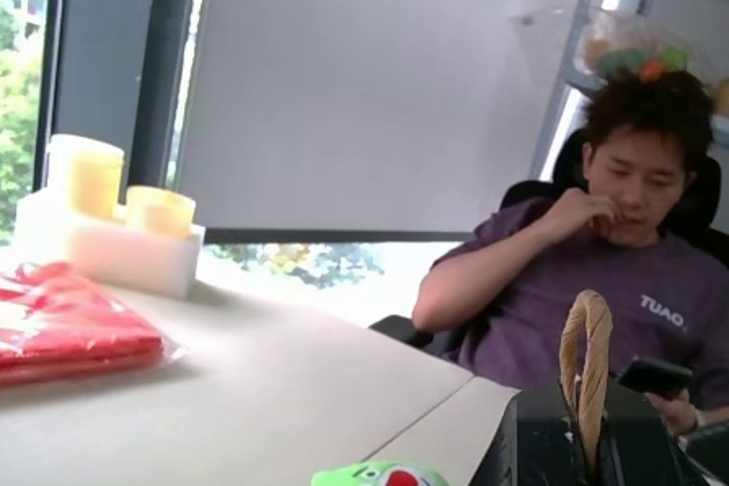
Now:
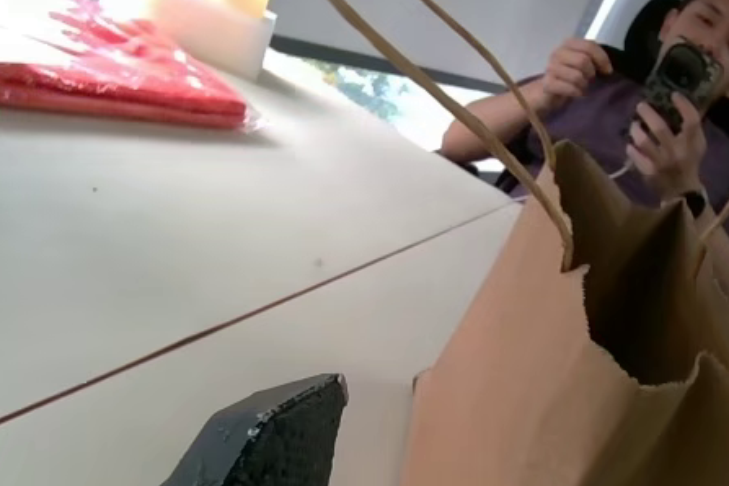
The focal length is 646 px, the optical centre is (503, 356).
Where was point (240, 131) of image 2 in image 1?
[156, 367]
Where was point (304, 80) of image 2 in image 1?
[241, 284]
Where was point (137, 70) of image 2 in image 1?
[30, 328]
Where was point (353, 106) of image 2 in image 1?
[301, 299]
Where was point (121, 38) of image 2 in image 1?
[17, 293]
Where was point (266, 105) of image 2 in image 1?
[193, 326]
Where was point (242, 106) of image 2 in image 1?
[155, 341]
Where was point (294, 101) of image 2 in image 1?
[227, 313]
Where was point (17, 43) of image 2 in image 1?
out of view
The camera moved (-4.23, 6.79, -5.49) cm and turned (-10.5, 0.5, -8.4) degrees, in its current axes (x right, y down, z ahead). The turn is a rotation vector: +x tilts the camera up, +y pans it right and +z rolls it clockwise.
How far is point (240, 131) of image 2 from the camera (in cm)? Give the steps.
In image 1: (156, 367)
Lens distortion: small
With the camera's turn undone = (156, 367) rotated by (10.5, -0.5, 8.4) degrees = (152, 195)
Parallax in x = 152 - 240 = -88 px
Pixels from centre = 152 - 503 = -351 px
Depth = (focal length * move right - pixels from centre * move ahead) / parallax = (646 * (-4.23) - (-351) * (-5.49)) / (-88) = (-2732.58 - 1926.99) / (-88) = -4659.57 / (-88) = 52.9 cm
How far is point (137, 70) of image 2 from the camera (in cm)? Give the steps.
In image 1: (30, 328)
Lens distortion: too large to triangulate
Estimated depth ~ 46.5 cm
